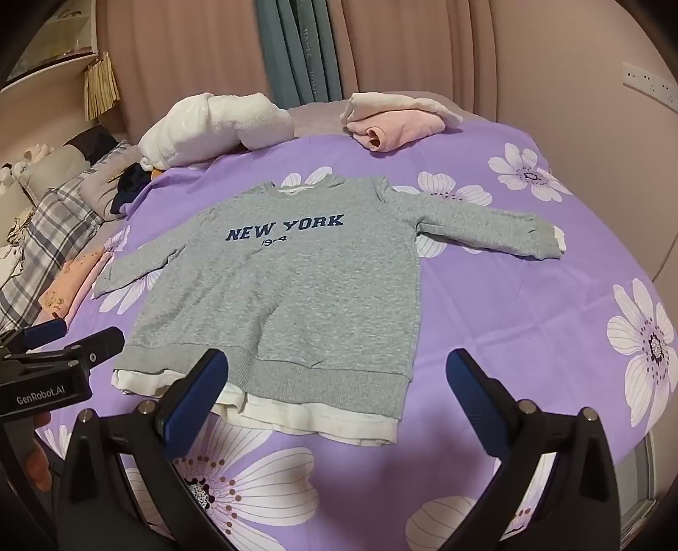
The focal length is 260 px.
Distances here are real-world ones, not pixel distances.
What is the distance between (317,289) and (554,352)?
28.7 centimetres

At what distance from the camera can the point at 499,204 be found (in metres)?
0.412

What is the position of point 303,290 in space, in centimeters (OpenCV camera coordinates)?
(-4.4, 1.5, 30.9)

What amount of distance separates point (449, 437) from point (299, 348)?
0.164 metres

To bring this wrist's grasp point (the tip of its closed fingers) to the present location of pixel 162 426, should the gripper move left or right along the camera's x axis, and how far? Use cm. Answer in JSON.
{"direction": "left", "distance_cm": 5.2}

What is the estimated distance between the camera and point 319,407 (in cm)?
20.4

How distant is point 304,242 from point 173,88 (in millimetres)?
1494

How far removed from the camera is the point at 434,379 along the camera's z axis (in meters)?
0.213

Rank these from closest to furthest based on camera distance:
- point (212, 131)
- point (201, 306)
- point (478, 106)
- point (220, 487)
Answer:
point (220, 487), point (201, 306), point (212, 131), point (478, 106)

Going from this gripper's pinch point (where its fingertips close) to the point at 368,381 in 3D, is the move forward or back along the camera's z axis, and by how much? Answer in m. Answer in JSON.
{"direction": "forward", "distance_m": 0.092}

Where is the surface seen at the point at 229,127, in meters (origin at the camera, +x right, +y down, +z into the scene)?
(-0.277, -0.374, 0.528)

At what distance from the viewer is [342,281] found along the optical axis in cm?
31.8

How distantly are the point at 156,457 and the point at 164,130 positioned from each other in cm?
80.9

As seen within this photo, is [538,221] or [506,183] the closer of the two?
[538,221]

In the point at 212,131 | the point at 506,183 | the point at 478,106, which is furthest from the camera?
the point at 478,106

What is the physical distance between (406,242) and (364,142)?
34.9cm

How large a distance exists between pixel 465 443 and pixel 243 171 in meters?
0.697

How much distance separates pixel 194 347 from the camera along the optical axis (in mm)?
258

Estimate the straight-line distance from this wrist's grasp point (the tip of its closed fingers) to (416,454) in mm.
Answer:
127

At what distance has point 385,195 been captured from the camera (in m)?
0.460

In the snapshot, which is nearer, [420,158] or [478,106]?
[420,158]

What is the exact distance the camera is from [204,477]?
0.521ft

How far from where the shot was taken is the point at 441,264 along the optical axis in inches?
12.66

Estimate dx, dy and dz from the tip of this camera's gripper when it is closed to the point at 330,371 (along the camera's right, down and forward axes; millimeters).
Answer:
(-10, 51, 102)

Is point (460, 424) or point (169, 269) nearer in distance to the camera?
point (460, 424)

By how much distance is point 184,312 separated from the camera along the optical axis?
12.14 inches

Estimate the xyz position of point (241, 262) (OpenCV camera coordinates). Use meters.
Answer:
(-0.148, -0.023, 0.371)
